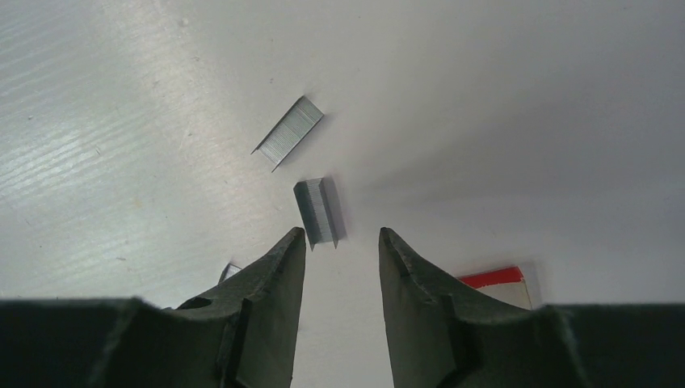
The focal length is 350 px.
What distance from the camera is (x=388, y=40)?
13.7 centimetres

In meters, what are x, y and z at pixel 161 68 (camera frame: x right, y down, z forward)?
(-0.080, -0.055, 0.151)

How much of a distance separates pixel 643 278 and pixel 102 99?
0.891 ft

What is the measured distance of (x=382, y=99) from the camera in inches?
5.76

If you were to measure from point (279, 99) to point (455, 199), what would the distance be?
9.1 cm

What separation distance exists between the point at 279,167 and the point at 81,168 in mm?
105

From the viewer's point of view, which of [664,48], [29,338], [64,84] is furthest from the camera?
[64,84]

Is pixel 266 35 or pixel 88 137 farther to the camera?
pixel 88 137

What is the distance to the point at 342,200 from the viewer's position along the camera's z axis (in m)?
0.168

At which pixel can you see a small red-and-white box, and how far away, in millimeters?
[497, 283], 167 millimeters

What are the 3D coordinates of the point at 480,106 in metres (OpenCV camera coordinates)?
(0.056, -0.036, 0.143)

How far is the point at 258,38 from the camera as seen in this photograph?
0.142m

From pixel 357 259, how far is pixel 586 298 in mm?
118

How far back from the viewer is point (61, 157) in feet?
0.572

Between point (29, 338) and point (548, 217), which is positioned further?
point (548, 217)

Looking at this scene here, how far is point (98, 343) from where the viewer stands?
3.1cm

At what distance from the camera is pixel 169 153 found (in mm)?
167

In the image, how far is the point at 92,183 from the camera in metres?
0.179
